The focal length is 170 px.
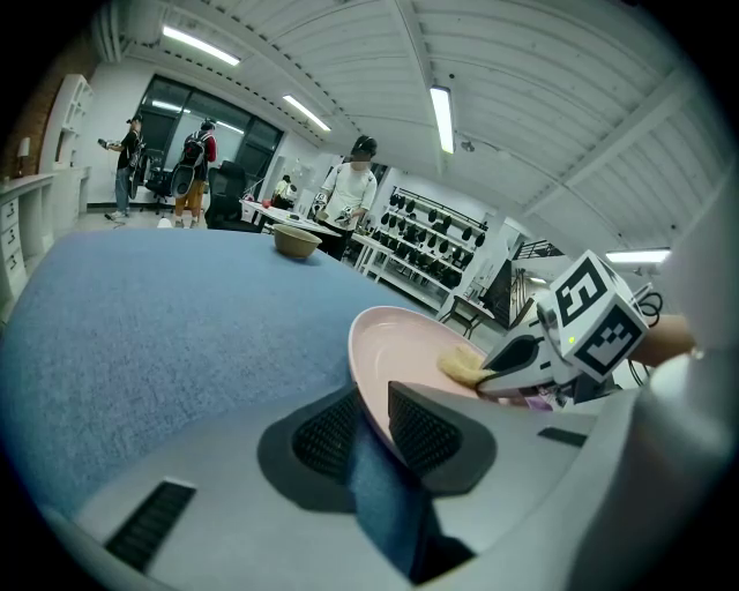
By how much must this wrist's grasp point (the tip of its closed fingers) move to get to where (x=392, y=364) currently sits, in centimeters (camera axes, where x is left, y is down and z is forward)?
(-1.7, 2.1, 7.1)

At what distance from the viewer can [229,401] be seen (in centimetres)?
8.4

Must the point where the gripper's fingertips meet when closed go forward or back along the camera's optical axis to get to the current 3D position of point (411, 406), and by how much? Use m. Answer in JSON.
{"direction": "back", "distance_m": 0.030}

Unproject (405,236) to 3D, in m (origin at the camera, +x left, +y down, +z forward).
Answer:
(-0.706, -1.143, 3.208)

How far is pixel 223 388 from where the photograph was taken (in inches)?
3.48

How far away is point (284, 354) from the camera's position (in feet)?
0.47

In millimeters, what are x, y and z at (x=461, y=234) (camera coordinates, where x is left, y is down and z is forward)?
(-1676, -1105, 2867)

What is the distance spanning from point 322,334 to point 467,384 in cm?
19.6

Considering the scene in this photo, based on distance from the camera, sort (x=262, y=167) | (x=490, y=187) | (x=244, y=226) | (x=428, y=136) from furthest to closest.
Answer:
(x=262, y=167)
(x=490, y=187)
(x=428, y=136)
(x=244, y=226)

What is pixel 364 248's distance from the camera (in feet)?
10.21

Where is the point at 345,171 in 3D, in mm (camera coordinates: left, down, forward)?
(216, -1164, 1426)

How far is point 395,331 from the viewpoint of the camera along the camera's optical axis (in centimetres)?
23.4

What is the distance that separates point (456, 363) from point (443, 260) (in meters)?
3.16

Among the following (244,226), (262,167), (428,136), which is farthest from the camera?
(262,167)

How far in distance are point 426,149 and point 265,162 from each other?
3853mm

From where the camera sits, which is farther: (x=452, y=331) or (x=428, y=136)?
(x=428, y=136)

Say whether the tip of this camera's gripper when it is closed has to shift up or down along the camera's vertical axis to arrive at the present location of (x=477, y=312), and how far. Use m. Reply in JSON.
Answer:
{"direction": "down", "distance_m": 0.183}

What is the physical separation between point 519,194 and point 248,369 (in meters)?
3.98

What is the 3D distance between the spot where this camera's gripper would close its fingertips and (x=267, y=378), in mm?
86

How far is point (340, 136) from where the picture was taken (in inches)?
128.54

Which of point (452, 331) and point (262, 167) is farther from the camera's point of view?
point (262, 167)

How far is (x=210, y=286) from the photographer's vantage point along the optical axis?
6.33 inches

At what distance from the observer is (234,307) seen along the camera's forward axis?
0.518 ft

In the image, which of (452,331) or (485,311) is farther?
(485,311)

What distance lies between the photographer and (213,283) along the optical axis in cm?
16.8

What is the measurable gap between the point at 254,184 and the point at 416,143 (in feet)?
12.84

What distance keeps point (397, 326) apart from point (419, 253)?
316.6 cm
